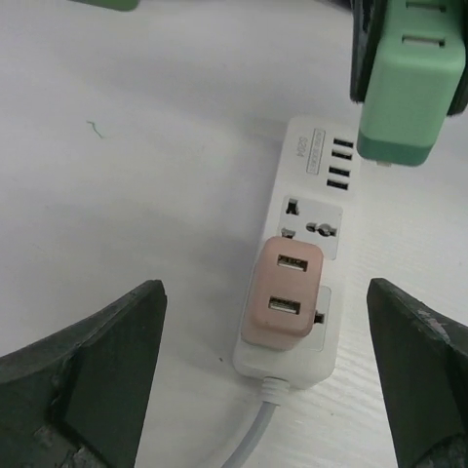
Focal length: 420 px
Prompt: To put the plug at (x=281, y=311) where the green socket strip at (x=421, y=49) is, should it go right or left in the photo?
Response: right

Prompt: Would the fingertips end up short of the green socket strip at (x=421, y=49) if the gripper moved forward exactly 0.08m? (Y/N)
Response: N

